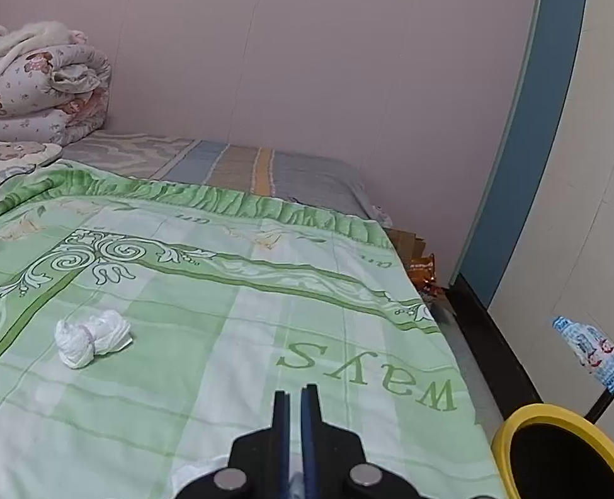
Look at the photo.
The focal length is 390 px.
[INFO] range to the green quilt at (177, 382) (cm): 34
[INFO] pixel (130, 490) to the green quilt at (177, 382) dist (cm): 13
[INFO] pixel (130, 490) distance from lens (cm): 22
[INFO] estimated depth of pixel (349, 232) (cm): 84
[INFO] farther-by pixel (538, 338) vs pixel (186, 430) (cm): 84
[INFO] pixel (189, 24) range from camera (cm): 146
